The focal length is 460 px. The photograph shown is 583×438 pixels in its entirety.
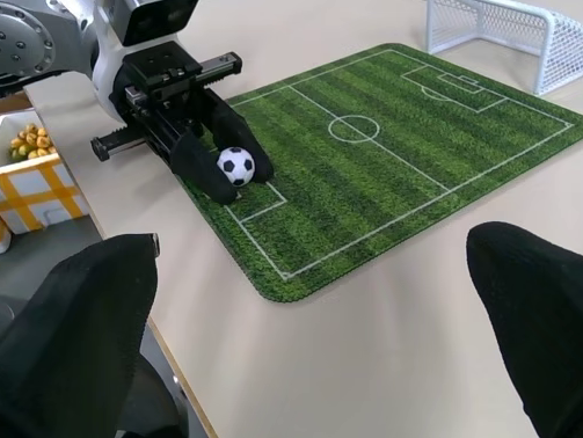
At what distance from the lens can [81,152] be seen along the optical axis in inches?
13.05

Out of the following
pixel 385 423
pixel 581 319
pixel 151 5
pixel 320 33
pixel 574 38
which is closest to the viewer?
pixel 581 319

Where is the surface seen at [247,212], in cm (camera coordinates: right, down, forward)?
(-2.5, -0.4, 25.7)

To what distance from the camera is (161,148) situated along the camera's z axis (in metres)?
0.27

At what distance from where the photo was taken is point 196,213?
26.5 cm

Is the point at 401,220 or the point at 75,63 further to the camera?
the point at 75,63

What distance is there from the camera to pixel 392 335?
190mm

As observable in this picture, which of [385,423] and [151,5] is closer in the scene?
[385,423]

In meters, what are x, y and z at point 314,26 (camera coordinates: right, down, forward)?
(0.024, -0.202, 0.473)

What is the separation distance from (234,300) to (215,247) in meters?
0.04

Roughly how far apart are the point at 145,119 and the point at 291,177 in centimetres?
9.4

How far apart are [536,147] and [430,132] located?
63 millimetres

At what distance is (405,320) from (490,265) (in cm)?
11.0

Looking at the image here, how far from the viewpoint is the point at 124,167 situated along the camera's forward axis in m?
0.31

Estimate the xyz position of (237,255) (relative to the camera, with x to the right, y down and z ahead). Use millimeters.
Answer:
(-28, 18, 234)

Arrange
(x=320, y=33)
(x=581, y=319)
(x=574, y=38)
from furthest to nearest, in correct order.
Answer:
(x=320, y=33) > (x=574, y=38) > (x=581, y=319)

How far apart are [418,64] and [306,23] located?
0.520ft

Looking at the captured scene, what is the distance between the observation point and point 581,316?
0.07 m

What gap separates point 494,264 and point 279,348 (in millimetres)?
122

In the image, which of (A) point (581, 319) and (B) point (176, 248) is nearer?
(A) point (581, 319)

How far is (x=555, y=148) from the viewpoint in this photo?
0.876ft

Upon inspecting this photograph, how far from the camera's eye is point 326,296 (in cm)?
20.9

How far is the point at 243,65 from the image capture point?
1.356ft
